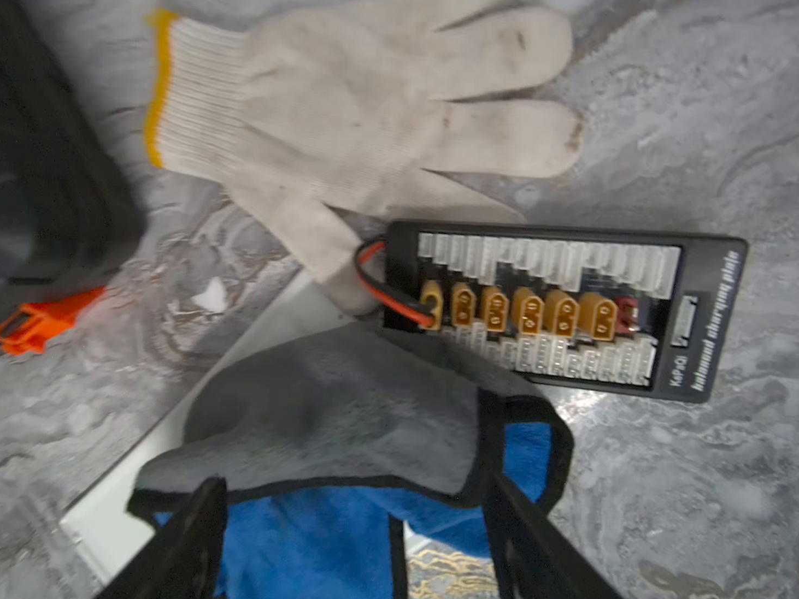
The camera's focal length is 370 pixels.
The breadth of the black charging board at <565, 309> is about 7 cm.
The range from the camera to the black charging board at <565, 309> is 16 cm.
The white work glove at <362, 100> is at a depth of 19 cm.
